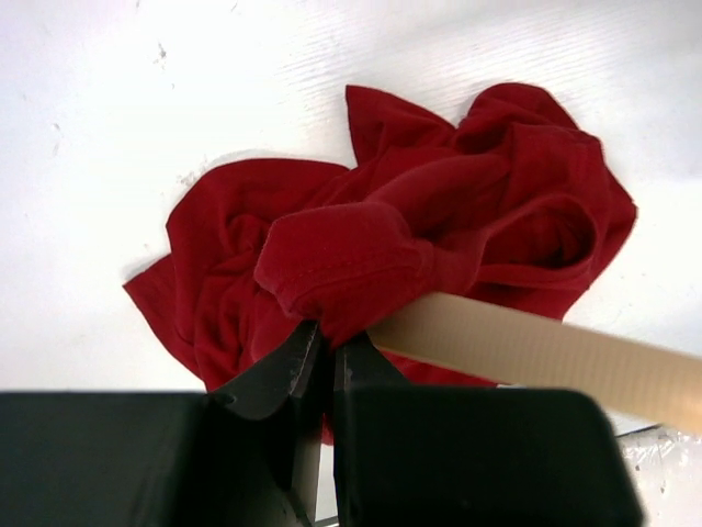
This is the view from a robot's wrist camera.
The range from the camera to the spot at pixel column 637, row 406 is 4.8 inches.
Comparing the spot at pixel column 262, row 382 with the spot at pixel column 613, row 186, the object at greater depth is the spot at pixel column 613, row 186.
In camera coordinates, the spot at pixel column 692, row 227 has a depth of 13.3 inches.
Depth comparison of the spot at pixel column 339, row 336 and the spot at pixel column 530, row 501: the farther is the spot at pixel column 339, row 336.
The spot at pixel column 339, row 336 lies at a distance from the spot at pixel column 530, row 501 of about 3.3 inches.
